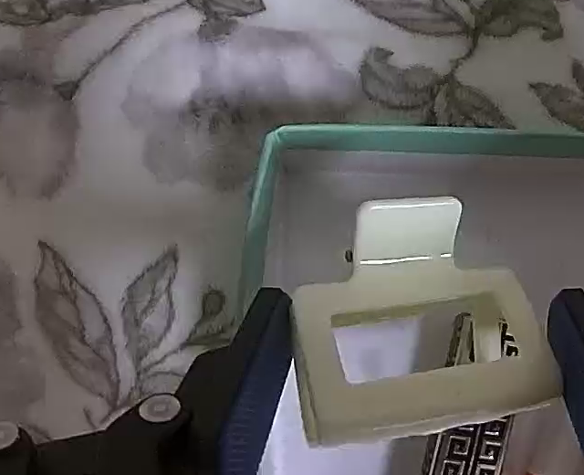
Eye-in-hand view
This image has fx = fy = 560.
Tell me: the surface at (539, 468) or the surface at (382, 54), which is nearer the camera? surface at (539, 468)
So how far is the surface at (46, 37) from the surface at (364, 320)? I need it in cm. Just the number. 16
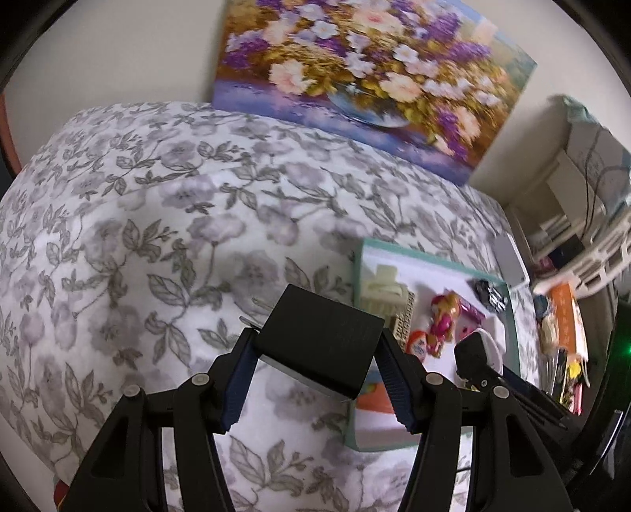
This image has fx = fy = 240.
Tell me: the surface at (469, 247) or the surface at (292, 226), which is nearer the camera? surface at (292, 226)
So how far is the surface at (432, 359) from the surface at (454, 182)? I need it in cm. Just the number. 42
